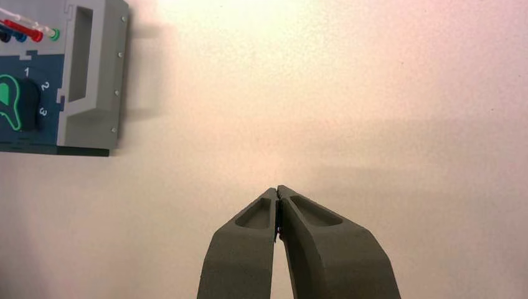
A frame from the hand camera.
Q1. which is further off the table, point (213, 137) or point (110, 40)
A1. Point (110, 40)

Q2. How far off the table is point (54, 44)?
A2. 86 millimeters

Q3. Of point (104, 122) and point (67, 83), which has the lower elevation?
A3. Point (104, 122)

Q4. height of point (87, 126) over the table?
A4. 60 millimeters

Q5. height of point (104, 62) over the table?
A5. 77 millimeters

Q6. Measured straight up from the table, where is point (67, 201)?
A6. 0 millimeters

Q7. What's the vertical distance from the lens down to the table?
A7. 308 millimeters

